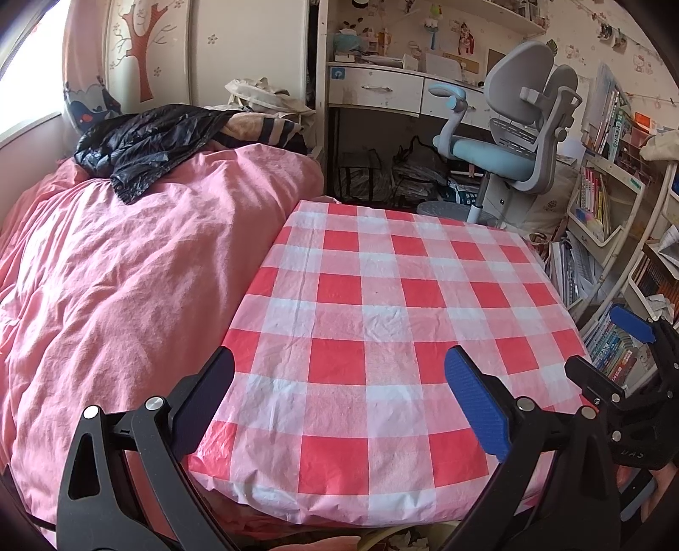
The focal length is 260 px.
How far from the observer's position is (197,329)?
247mm

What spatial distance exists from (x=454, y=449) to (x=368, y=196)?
140.9 centimetres

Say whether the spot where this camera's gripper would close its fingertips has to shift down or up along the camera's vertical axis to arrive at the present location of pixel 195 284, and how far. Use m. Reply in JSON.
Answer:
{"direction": "up", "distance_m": 0.024}

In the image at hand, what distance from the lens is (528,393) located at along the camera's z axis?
0.21 metres

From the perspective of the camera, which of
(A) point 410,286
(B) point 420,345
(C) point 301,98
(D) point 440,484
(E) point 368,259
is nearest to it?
(D) point 440,484

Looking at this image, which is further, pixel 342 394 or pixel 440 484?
pixel 342 394

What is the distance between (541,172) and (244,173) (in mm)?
799

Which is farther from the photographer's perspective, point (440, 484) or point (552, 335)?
point (552, 335)

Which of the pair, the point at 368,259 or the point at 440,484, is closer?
the point at 440,484

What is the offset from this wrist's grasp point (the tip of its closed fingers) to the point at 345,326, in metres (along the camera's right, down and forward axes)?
(0.009, 0.023, 0.159)

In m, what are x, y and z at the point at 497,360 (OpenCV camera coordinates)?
(0.189, 0.100, 0.255)

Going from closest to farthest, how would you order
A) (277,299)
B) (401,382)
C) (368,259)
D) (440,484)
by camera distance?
(440,484), (401,382), (277,299), (368,259)

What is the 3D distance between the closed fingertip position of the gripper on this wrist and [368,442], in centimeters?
12.6

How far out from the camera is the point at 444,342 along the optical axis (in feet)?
0.91

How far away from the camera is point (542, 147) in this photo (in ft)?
1.68

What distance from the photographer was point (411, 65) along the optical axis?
0.87 meters

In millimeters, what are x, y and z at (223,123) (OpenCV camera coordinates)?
(-308, -414, 574)

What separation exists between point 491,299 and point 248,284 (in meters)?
0.34

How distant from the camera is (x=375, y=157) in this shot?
1466 millimetres

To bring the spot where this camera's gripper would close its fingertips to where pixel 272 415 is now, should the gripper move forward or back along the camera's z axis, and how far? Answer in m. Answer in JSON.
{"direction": "forward", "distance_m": 0.072}

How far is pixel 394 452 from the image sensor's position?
0.18 metres

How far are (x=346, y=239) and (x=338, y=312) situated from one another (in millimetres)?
154

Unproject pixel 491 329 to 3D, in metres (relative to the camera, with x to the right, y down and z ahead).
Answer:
(0.200, 0.069, 0.292)

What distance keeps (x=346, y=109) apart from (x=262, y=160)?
3.821ft

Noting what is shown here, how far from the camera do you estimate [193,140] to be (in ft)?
1.75

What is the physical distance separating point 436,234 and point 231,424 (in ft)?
1.43

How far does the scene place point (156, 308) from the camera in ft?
0.75
